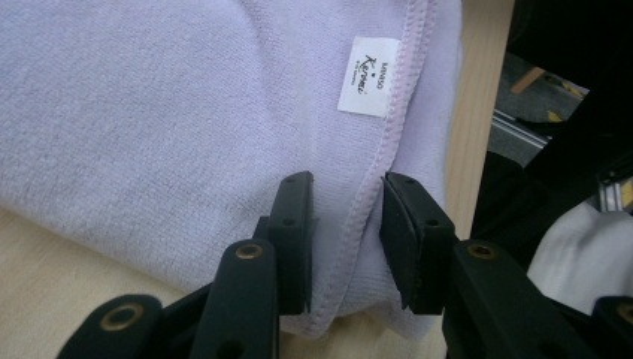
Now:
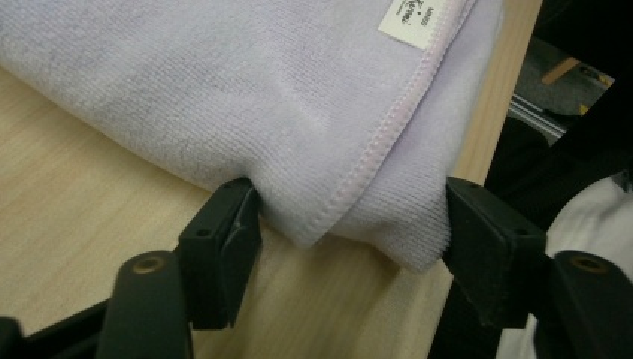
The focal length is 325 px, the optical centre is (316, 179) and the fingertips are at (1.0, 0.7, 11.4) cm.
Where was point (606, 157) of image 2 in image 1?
[578, 183]
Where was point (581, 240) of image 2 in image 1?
[563, 272]
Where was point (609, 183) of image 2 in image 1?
[584, 207]
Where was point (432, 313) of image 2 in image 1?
out of view
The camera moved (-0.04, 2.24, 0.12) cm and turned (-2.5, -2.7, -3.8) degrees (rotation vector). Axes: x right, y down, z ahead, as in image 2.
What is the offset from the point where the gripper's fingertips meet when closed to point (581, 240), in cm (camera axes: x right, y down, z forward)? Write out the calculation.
Same point in image 1: (563, 272)
Lens distortion: small
With the camera's turn undone = (563, 272) rotated by (2.5, 2.7, 3.8) degrees = (578, 277)
Parallax in y = 277 - 240 = 37 px
Pixels from centre = 277 - 179 = 98 px
Depth = (focal length * move down - pixels from centre * move ahead) / parallax = (325 * 2.24 - 98 * 0.12) / 37 = (728 - 11.76) / 37 = 716.24 / 37 = 19.4 cm
Right of the camera ≈ 16.0 cm
Down from the camera ≈ 3.6 cm
Offset = (right, down, depth) - fingertips = (16.0, 3.6, 19.4) - (1.0, 0.7, 11.4) = (15.0, 2.9, 8.0) cm
If I closed now, would that point be between the fingertips? no
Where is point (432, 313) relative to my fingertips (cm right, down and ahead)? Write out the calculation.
Same point in image 1: out of view, so can't triangulate
Depth ≈ 12.6 cm
Right of the camera = (x - centre x) * depth / focal length = (432 - 316) * 12.6 / 325 = 4.5 cm
Down from the camera = (y - centre y) * depth / focal length = (313 - 179) * 12.6 / 325 = 5.2 cm
Offset = (right, down, depth) - fingertips = (4.5, 5.2, 12.6) - (1.0, 0.7, 11.4) = (3.5, 4.5, 1.2) cm
If I closed now, would that point be between the fingertips? no
